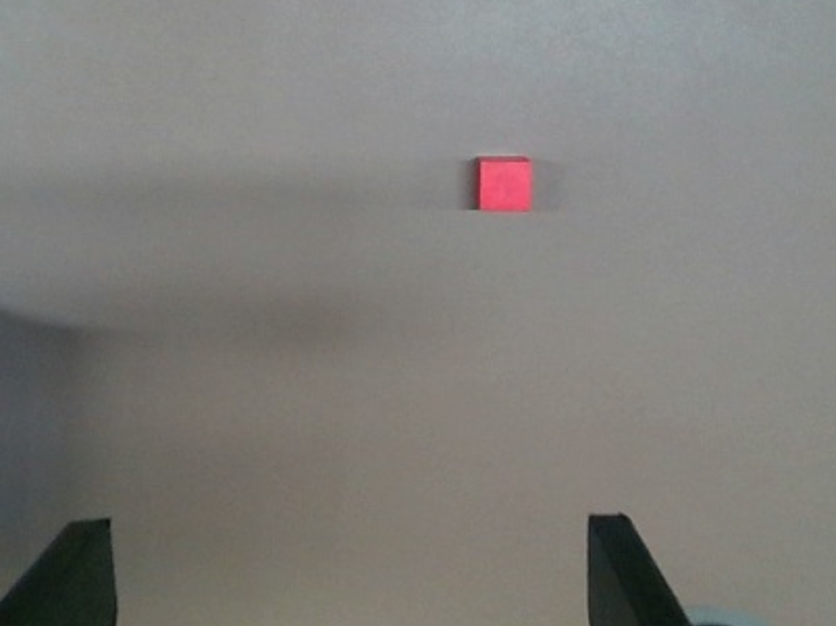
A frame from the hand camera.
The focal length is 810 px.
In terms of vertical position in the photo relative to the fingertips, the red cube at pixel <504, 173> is further up.
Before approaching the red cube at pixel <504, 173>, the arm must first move 83mm right and 58mm up.
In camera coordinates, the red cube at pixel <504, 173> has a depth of 555mm.
